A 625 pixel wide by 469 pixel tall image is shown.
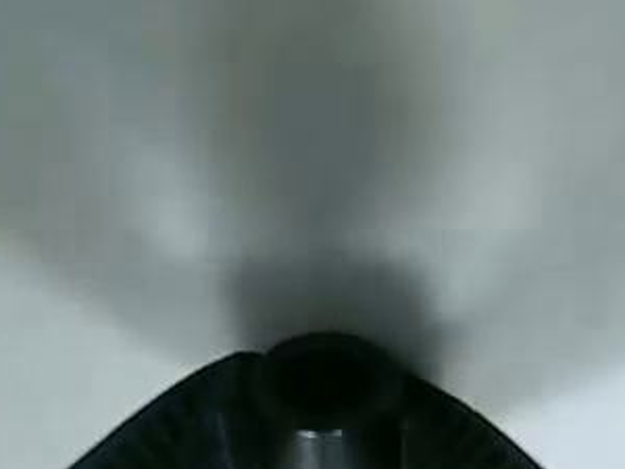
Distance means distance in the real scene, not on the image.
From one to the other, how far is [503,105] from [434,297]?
2.8 centimetres

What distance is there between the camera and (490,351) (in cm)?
12.1

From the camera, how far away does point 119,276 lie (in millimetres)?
126

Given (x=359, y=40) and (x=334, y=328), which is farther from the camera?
(x=334, y=328)

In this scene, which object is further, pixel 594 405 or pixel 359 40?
pixel 594 405

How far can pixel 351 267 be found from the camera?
118 mm

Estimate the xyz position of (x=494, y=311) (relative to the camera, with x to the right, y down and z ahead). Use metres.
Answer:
(0.023, 0.010, 0.118)

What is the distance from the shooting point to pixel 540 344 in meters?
0.119

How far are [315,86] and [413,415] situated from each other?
0.042m

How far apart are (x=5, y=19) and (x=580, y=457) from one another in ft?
0.303

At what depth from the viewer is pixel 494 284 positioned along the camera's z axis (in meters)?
0.116

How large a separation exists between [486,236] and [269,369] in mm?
32

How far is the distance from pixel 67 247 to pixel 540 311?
62mm

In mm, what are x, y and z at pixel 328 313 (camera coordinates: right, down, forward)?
(2, 10, 123)

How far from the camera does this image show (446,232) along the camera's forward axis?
113mm

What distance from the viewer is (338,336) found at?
0.121 m

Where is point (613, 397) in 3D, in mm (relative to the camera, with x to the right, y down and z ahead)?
(40, 21, 122)

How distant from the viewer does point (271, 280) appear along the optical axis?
12.2 centimetres

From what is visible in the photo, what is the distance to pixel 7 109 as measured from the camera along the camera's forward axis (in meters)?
0.115

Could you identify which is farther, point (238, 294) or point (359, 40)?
point (238, 294)
